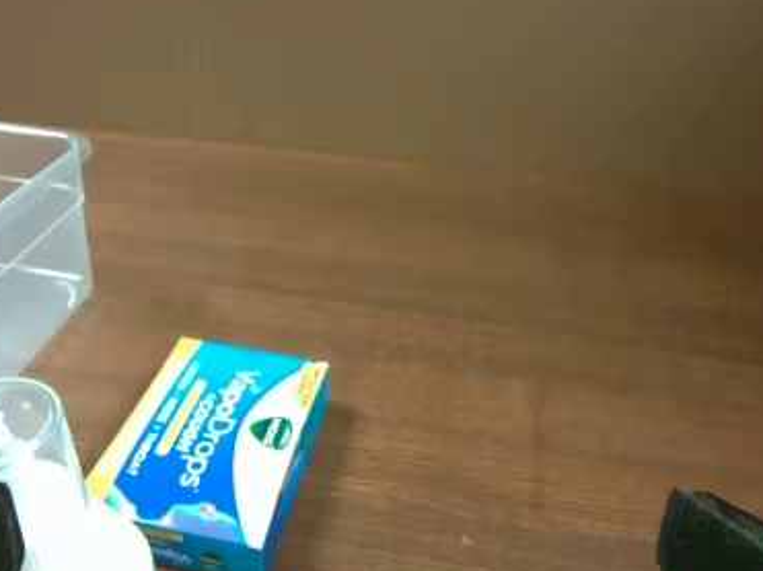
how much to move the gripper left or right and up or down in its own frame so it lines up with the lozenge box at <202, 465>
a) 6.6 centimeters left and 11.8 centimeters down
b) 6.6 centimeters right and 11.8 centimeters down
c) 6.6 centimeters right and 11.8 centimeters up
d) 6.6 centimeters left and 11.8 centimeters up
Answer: a) 6.6 centimeters left and 11.8 centimeters down
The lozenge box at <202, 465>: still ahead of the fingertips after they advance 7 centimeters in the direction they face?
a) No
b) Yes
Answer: b) Yes
